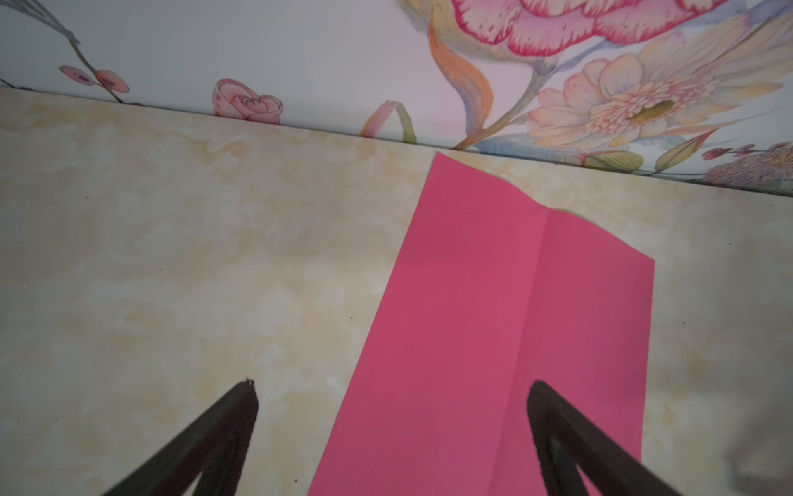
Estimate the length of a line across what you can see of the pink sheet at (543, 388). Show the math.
Physical span ≈ 20.6 cm
Edge pixels: (373, 324), (642, 426)
Span in pixels = √((642 - 373)² + (426 - 324)²) = 288 px
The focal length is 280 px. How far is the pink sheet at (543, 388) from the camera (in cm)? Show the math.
Distance from the camera = focal length × physical span / span in pixels = 280 × 20.6 / 288 = 20.0 cm
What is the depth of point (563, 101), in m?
0.18
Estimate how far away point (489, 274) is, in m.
0.21
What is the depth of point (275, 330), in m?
0.17
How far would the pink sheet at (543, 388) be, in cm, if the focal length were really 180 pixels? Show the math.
Distance from the camera = focal length × physical span / span in pixels = 180 × 20.6 / 288 = 12.9 cm
